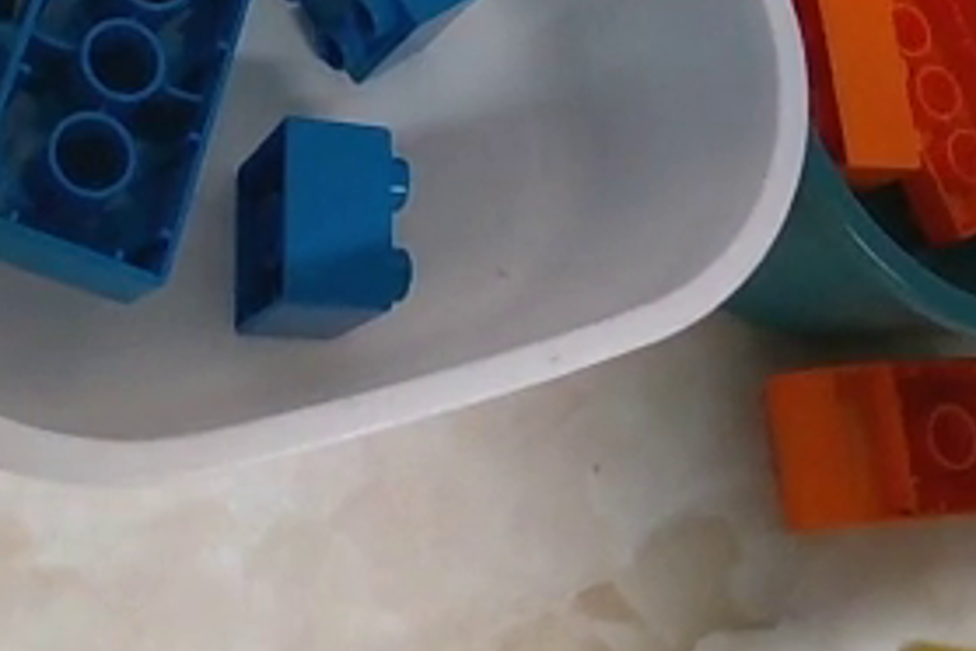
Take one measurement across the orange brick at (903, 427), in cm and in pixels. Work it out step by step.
True span: about 3.0 cm
Opposite edges: (897, 364), (913, 517)
Apparent span = sqrt((913 - 897)^2 + (517 - 364)^2) = 154 px
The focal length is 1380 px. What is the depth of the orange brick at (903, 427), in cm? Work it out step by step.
Depth = focal length * true span / apparent span = 1380 * 3.0 / 154 = 26.9 cm
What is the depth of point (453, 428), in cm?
26.3
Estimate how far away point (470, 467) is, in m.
0.262
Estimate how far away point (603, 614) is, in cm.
26.3
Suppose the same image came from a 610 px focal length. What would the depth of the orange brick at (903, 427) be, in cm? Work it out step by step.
Depth = focal length * true span / apparent span = 610 * 3.0 / 154 = 11.9 cm
